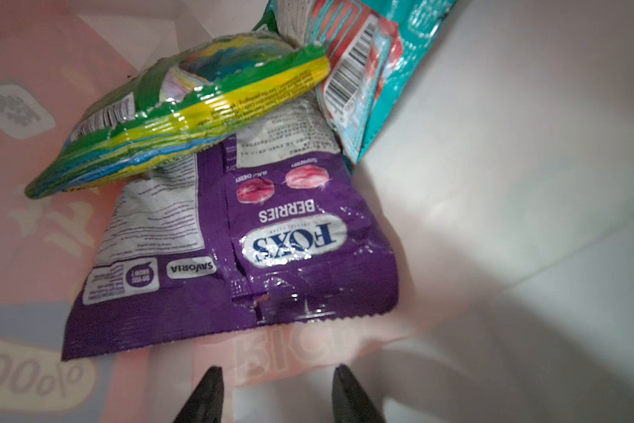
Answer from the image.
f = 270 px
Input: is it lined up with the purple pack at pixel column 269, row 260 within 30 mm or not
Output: Yes
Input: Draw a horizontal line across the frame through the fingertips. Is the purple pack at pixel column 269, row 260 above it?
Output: Yes
